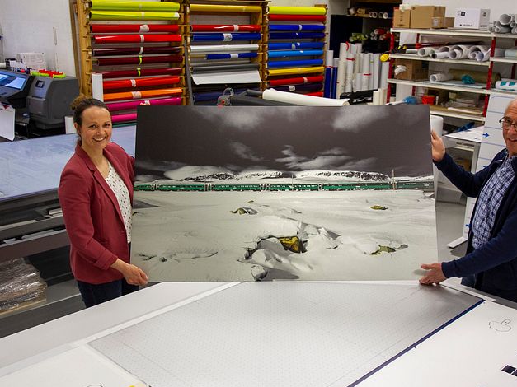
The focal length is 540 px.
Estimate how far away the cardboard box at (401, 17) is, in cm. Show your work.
Edge pixels: (397, 8), (397, 28)
Actual size ≈ 23.4 cm
Size in pixels = 28 - 8 = 20 px
Distance from the camera = focal length · actual size / size in pixels = 540 · 23.4 / 20 = 631.8 cm
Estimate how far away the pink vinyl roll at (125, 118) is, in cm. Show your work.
Edge pixels: (112, 119), (136, 116)
Actual size ≈ 25.7 cm
Size in pixels = √((136 - 112)² + (119 - 116)²) = 24 px
Distance from the camera = focal length · actual size / size in pixels = 540 · 25.7 / 24 = 578.2 cm
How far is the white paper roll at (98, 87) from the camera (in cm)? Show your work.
Edge pixels: (96, 73), (97, 99)
Actual size ≈ 24.6 cm
Size in pixels = √((97 - 96)² + (99 - 73)²) = 26 px
Distance from the camera = focal length · actual size / size in pixels = 540 · 24.6 / 26 = 510.9 cm
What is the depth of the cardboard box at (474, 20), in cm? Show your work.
Edge pixels: (454, 18), (490, 18)
Actual size ≈ 39.2 cm
Size in pixels = 490 - 454 = 36 px
Distance from the camera = focal length · actual size / size in pixels = 540 · 39.2 / 36 = 588.0 cm
